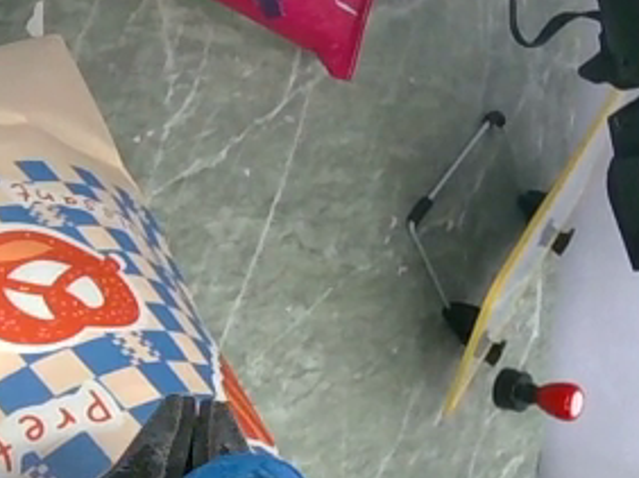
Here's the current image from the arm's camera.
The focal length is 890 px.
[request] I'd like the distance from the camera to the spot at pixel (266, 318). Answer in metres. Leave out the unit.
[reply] 0.637
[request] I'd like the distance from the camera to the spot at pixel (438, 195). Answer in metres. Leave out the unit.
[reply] 0.773
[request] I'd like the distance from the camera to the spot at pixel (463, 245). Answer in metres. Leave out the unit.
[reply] 0.806
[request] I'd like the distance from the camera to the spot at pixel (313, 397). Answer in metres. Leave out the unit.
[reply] 0.680
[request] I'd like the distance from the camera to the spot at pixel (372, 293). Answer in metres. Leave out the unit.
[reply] 0.722
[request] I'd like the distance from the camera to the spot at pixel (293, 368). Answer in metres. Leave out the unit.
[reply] 0.661
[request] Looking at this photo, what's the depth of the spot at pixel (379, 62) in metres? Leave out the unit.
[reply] 0.704
